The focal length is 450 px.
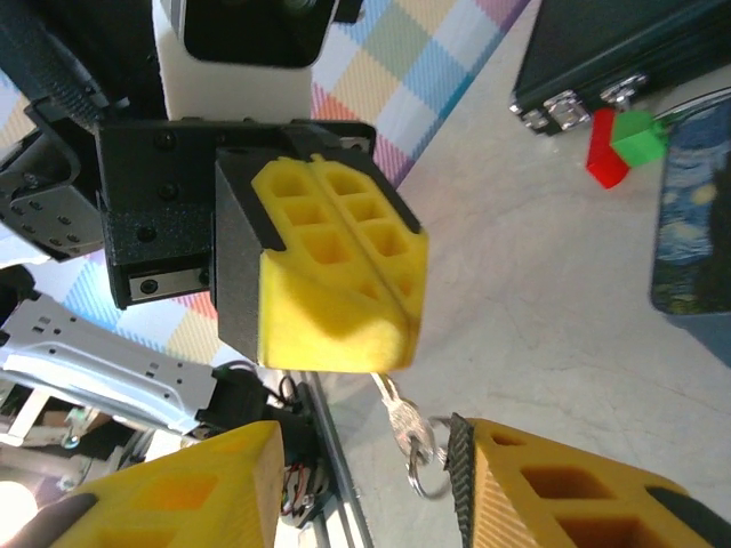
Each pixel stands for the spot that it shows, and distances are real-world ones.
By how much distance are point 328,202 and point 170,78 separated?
65 millimetres

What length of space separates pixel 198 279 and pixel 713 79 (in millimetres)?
406

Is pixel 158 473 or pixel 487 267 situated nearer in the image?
pixel 158 473

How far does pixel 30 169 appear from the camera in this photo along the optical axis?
8.57 inches

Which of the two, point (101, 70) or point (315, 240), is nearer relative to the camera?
point (315, 240)

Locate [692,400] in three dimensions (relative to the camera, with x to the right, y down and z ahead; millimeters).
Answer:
(188, 70, 250)

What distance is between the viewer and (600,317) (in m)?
0.32

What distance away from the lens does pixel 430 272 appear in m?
0.53

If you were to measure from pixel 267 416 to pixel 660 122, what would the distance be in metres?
0.47

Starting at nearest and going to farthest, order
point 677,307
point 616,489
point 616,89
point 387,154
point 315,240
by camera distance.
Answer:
point 616,489 < point 315,240 < point 677,307 < point 616,89 < point 387,154

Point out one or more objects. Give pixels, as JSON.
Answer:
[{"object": "thin silvery metal key", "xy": [399, 420]}]

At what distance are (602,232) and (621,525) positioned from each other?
34.7 cm

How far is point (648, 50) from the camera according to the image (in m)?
0.34

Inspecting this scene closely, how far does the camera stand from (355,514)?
1.404 ft

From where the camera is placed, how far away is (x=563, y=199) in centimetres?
41.2

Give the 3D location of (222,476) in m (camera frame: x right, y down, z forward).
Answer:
(-0.021, 0.031, 0.068)

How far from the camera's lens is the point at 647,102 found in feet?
1.25

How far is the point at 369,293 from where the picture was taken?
10.7 centimetres
